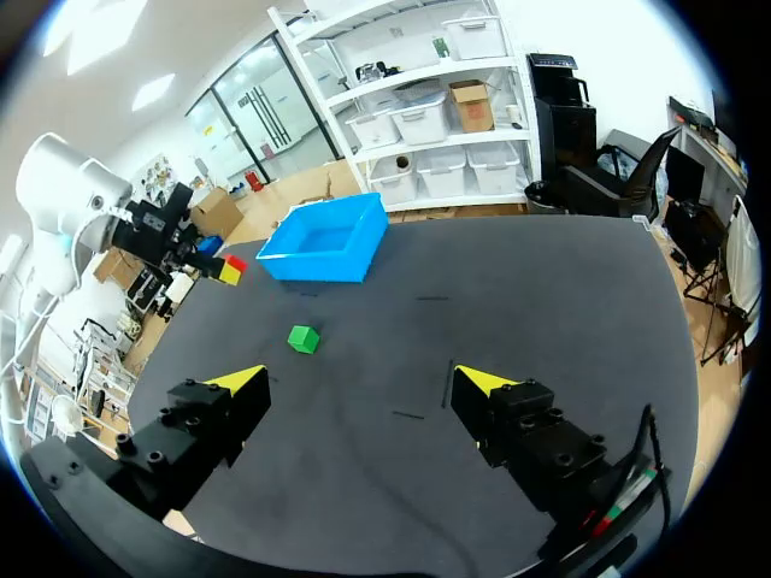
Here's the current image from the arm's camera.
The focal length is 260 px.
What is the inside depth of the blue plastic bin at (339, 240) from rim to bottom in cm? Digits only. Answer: 7
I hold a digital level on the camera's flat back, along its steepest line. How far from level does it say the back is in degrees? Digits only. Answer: 44
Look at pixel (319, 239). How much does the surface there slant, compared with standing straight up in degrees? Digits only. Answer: 87
